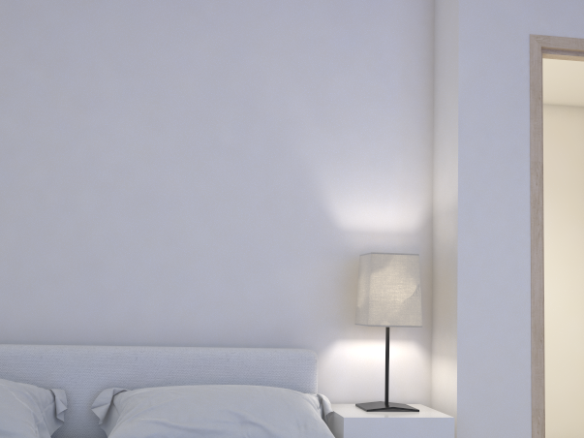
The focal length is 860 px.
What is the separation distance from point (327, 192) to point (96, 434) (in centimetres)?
127

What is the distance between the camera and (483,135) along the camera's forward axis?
10.7 feet

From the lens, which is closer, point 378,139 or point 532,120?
point 532,120

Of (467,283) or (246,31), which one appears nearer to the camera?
(467,283)

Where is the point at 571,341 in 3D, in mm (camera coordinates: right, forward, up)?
(2031, 6193, -888)

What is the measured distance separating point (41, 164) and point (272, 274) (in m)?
0.98

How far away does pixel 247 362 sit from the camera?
10.4 feet

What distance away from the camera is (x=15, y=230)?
128 inches

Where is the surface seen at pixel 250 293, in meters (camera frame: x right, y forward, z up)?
(-0.16, 3.37, -0.29)

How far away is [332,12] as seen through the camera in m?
3.53

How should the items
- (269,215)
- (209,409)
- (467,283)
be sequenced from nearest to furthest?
(209,409), (467,283), (269,215)

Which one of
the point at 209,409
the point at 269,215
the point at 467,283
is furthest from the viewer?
the point at 269,215

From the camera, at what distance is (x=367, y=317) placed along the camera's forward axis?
3.16 meters

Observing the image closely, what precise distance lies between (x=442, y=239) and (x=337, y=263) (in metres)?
0.43

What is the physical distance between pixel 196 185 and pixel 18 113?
2.37ft

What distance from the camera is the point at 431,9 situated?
3.60m

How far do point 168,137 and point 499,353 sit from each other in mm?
1515

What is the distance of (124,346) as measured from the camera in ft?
10.4

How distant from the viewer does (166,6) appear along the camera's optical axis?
342 cm

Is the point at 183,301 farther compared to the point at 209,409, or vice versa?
the point at 183,301

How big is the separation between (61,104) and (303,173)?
0.98 meters

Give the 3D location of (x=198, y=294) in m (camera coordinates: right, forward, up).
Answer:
(-0.36, 3.34, -0.29)

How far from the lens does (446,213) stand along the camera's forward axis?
11.0ft
